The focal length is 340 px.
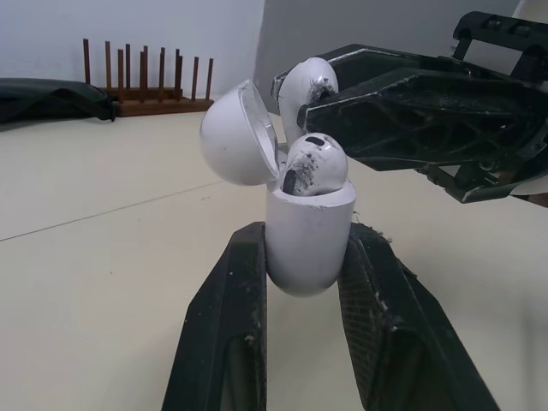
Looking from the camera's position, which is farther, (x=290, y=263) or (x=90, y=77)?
(x=90, y=77)

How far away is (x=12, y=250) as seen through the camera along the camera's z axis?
220 mm

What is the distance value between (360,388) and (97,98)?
56.2 cm

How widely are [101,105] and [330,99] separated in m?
0.53

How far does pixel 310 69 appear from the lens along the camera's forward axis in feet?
0.28

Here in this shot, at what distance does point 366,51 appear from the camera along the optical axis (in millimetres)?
106

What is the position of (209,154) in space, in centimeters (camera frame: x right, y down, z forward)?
(-1.5, -1.2, 7.5)

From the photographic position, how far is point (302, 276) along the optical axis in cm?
7.7

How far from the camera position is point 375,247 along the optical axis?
2.87 inches

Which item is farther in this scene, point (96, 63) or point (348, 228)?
point (96, 63)

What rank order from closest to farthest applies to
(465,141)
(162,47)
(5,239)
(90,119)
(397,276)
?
(397,276) < (465,141) < (5,239) < (90,119) < (162,47)

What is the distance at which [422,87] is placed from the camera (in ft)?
0.29

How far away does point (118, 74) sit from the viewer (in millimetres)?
620

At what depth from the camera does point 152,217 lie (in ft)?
0.95

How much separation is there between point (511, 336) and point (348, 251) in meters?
0.23

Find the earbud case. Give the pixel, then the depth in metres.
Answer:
(308, 253), 0.074 metres

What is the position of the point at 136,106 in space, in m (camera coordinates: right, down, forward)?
(-0.234, -0.169, 0.564)

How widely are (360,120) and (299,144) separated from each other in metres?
0.02
